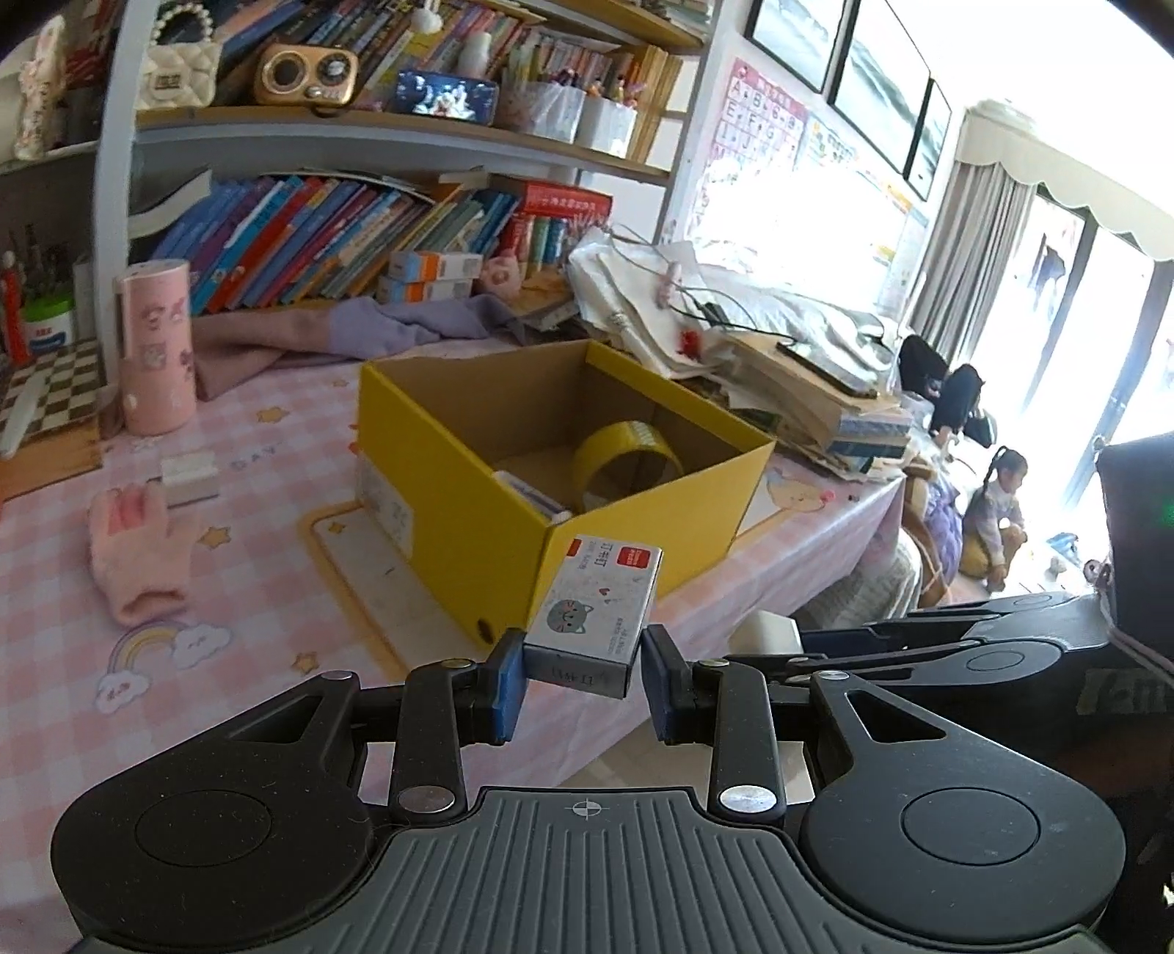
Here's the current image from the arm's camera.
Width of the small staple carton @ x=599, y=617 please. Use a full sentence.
To grasp the small staple carton @ x=599, y=617, the gripper must open about 2.9 cm.
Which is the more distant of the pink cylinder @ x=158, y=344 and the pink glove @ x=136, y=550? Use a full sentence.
In terms of distance to the camera, between the pink cylinder @ x=158, y=344 and the pink glove @ x=136, y=550 the larger belongs to the pink cylinder.
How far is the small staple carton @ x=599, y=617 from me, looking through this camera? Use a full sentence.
The small staple carton @ x=599, y=617 has a depth from the camera of 14.6 cm.
